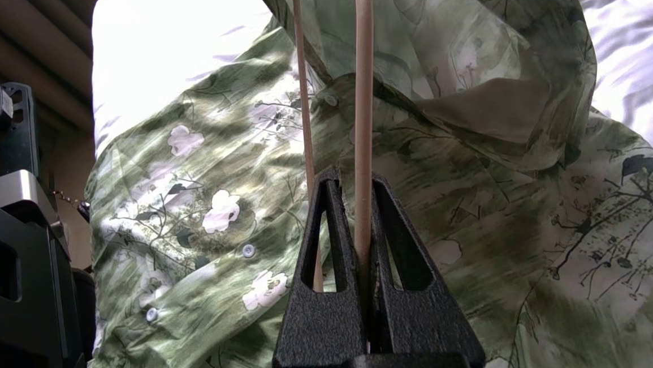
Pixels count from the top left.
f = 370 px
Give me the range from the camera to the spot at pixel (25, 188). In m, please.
0.459 metres.

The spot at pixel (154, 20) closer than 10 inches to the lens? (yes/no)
No.

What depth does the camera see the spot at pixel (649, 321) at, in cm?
23.9 centimetres.

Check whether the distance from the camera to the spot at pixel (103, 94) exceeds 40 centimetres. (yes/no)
Yes.

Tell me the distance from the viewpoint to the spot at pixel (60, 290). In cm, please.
41.0 centimetres.

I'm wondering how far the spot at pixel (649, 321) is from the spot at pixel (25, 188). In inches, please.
25.6 inches.

